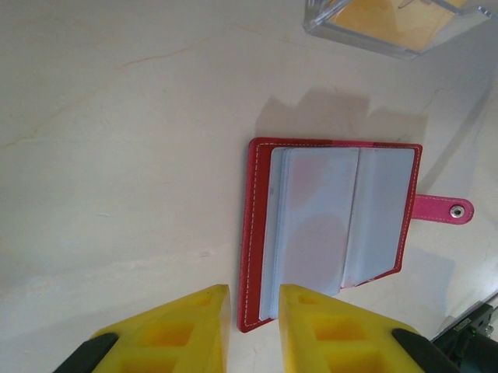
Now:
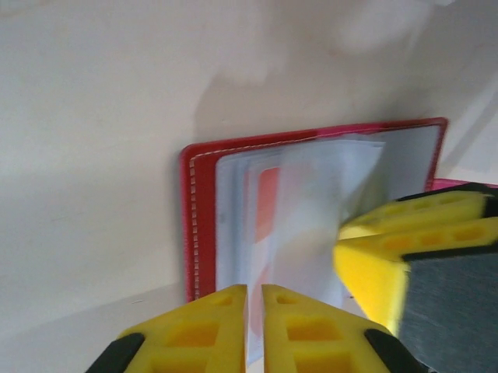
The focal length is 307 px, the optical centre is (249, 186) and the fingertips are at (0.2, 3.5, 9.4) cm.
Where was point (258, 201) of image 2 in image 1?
[294, 181]
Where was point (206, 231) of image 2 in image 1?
[261, 199]
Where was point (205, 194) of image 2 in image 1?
[263, 172]
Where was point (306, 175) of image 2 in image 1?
[324, 168]
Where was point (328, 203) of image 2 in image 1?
[338, 193]
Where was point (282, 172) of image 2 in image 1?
[310, 163]
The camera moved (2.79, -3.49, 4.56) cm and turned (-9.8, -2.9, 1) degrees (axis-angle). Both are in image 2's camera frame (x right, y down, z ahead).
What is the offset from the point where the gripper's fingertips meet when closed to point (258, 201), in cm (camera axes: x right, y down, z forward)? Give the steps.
In image 1: (294, 181)
Lens distortion: small
With the camera's turn undone = (294, 181) rotated by (9.8, 2.9, -1) degrees = (310, 127)
Shift in y = 127 - 201 = -74 px
Pixels from centre = 127 - 186 = -59 px
Depth = (focal length × move down - pixels from centre × move ahead) / shift = (307 × (-3.49) - (-59) × 4.56) / (-74) = (-1071.43 - (-269.04)) / (-74) = -802.39 / (-74) = 10.8 cm
Right of the camera = (x - centre x) × depth / focal length = (258 - 249) × 10.8 / 307 = 0.3 cm
Down from the camera = (y - centre y) × depth / focal length = (201 - 186) × 10.8 / 307 = 0.5 cm
Offset = (right, down, depth) - fingertips = (0.3, 0.5, 10.8) - (0.2, 3.5, 9.4) = (0.1, -3.0, 1.4) cm
Between the fingers? no
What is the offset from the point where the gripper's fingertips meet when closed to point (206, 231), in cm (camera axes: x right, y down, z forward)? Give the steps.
In image 1: (261, 199)
Lens distortion: small
With the camera's turn undone = (261, 199) rotated by (9.8, 2.9, -1) degrees = (277, 146)
Shift in y = 146 - 231 = -85 px
Pixels from centre = 146 - 186 = -40 px
Depth = (focal length × move down - pixels from centre × move ahead) / shift = (307 × (-3.49) - (-40) × 4.56) / (-85) = (-1071.43 - (-182.4)) / (-85) = -889.03 / (-85) = 10.5 cm
Right of the camera = (x - centre x) × depth / focal length = (206 - 249) × 10.5 / 307 = -1.5 cm
Down from the camera = (y - centre y) × depth / focal length = (231 - 186) × 10.5 / 307 = 1.5 cm
Offset = (right, down, depth) - fingertips = (-1.5, 1.5, 10.5) - (0.2, 3.5, 9.4) = (-1.7, -2.0, 1.1) cm
Between the fingers? no
